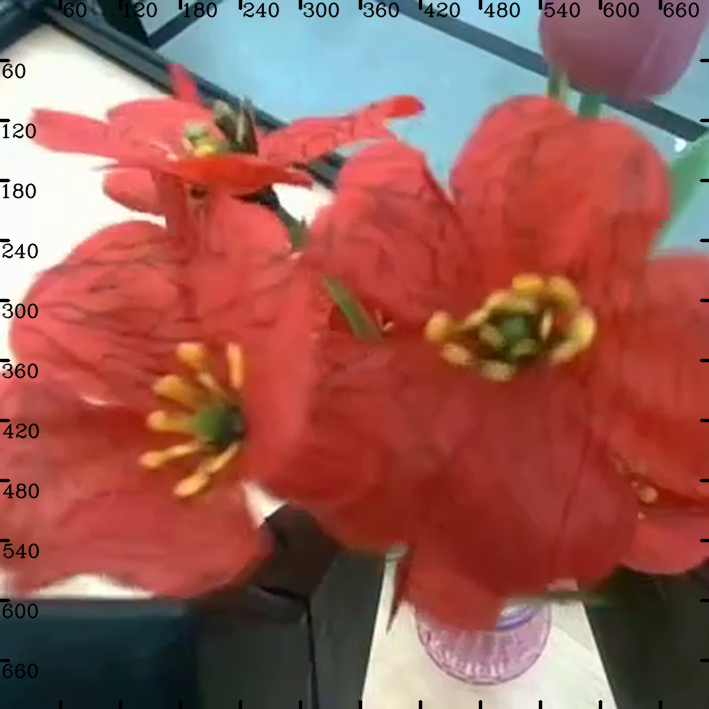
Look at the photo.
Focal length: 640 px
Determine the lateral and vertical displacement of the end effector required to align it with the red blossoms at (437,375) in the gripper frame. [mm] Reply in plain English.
Move 9mm to the left and 31mm up to align with the red blossoms at (437,375).

